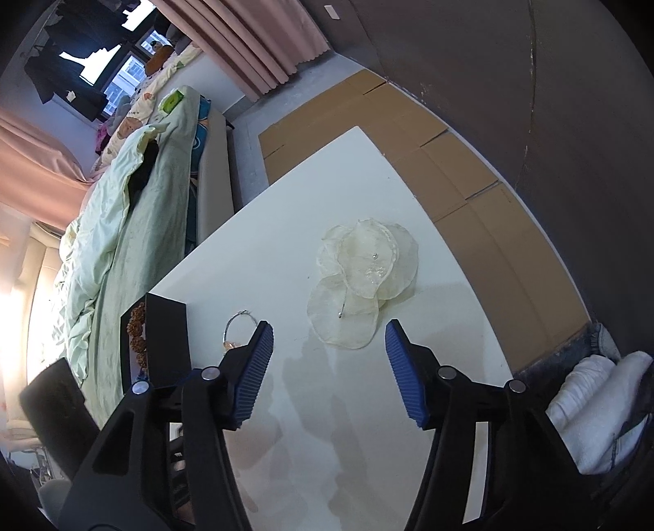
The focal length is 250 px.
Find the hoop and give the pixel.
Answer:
(237, 327)

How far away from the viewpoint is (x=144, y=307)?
230 millimetres

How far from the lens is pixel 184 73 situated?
1038 mm

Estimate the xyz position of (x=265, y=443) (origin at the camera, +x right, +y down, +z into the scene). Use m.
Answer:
(-0.055, 0.162, 0.175)

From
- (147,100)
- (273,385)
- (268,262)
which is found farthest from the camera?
(147,100)

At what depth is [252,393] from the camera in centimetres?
8.2

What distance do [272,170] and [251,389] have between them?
107.6 cm

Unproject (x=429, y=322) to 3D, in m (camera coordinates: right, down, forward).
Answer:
(0.066, 0.039, 0.150)

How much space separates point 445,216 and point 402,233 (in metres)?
0.519

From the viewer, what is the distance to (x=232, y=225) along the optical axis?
287mm

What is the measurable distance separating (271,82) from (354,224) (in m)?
1.522

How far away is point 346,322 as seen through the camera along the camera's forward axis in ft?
0.589

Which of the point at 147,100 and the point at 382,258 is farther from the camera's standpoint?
the point at 147,100

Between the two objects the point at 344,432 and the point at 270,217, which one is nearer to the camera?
the point at 344,432

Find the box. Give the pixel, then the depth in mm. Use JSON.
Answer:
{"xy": [164, 339], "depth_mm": 232}

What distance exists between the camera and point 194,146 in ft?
2.720

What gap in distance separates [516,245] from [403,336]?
0.597m

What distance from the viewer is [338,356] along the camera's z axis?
0.575ft

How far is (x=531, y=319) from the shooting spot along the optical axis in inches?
17.01
